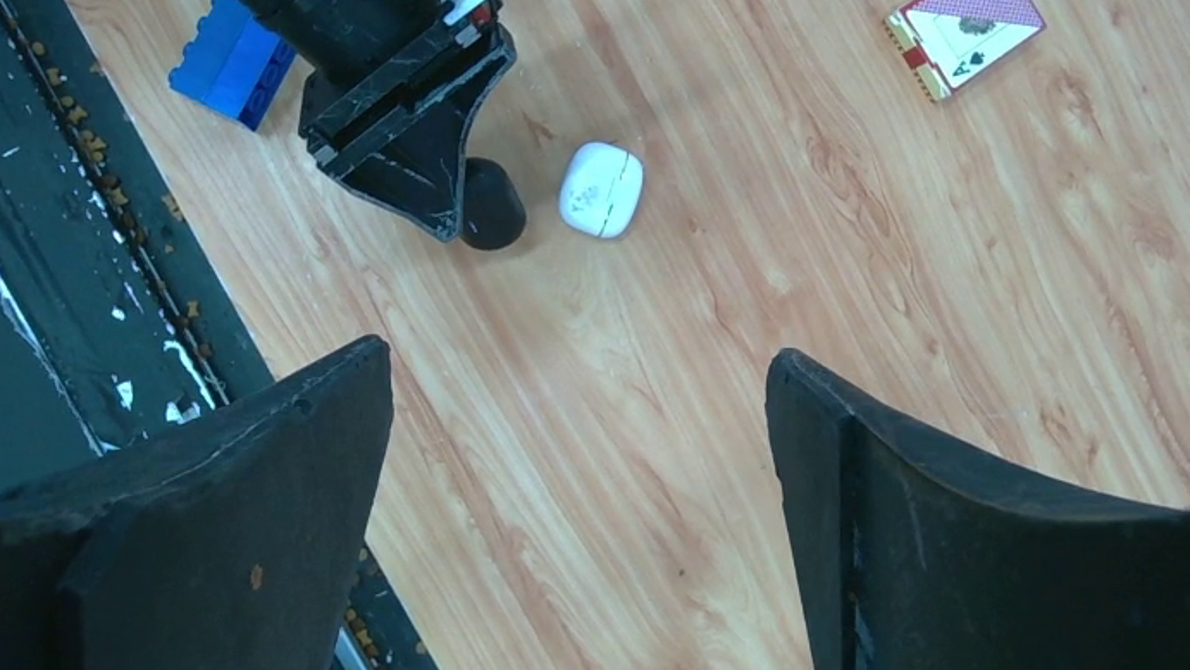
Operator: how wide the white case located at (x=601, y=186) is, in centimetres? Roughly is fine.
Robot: 5 cm
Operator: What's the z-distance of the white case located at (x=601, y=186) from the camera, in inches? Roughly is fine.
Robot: 17 in
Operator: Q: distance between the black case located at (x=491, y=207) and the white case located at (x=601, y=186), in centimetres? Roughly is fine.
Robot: 7 cm
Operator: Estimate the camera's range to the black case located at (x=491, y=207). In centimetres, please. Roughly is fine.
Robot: 39 cm
